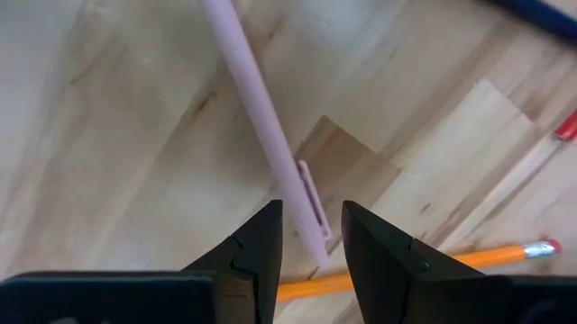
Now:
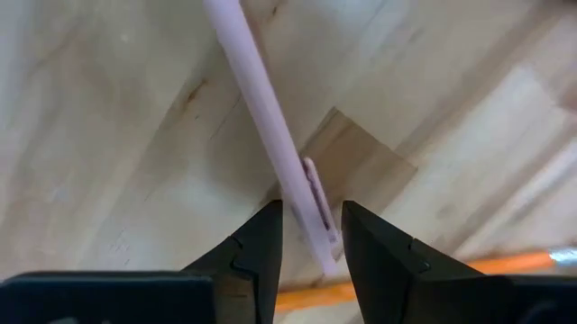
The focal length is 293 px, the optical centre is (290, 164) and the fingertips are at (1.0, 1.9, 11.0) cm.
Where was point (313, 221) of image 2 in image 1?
[307, 217]
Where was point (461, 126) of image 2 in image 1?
[436, 132]
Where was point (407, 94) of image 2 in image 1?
[387, 104]
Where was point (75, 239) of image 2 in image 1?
[92, 235]
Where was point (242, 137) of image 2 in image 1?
[244, 142]
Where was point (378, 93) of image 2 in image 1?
[362, 103]
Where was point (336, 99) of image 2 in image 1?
[326, 108]
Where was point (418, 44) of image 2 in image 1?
[396, 61]
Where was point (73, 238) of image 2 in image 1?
[91, 234]
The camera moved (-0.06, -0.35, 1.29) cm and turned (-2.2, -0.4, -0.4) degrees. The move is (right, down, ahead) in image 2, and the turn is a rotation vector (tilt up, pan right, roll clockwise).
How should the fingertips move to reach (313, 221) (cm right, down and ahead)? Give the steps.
In image 1: (307, 217)
Lens distortion: small
Without the rotation = (307, 217) rotated by (2.2, 0.4, 0.4) degrees = (309, 206)
Parallax in y = 206 − 221 = -15 px
Pixels from centre = 206 − 164 = 42 px
Depth = (focal length × move down − pixels from centre × move ahead) / parallax = (293 × (-0.35) − 42 × 1.29) / (-15) = (-102.55 − 54.18) / (-15) = -156.73 / (-15) = 10.4 cm
Right of the camera = (x − centre x) × depth / focal length = (313 − 290) × 10.4 / 293 = 0.8 cm
Down from the camera = (y − centre y) × depth / focal length = (221 − 164) × 10.4 / 293 = 2.0 cm
Offset = (right, down, depth) − fingertips = (0.8, 2.0, 10.4) − (1.0, 1.9, 11.0) = (-0.2, 0.1, -0.6) cm
Between the fingers? yes
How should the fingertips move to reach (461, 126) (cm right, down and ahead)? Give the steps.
In image 1: (436, 132)
Lens distortion: small
Without the rotation = (436, 132) rotated by (2.2, 0.4, 0.4) degrees = (440, 121)
Parallax in x = 440 − 461 = -21 px
Pixels from centre = 440 − 290 = 150 px
Depth = (focal length × move right − pixels from centre × move ahead) / parallax = (293 × (-0.06) − 150 × 1.29) / (-21) = (-17.58 − 193.5) / (-21) = -211.08 / (-21) = 10.1 cm
Right of the camera = (x − centre x) × depth / focal length = (461 − 290) × 10.1 / 293 = 5.9 cm
Down from the camera = (y − centre y) × depth / focal length = (126 − 164) × 10.1 / 293 = -1.3 cm
Offset = (right, down, depth) − fingertips = (5.9, -1.3, 10.1) − (1.0, 1.9, 11.0) = (4.9, -3.2, -0.9) cm
Between the fingers? no
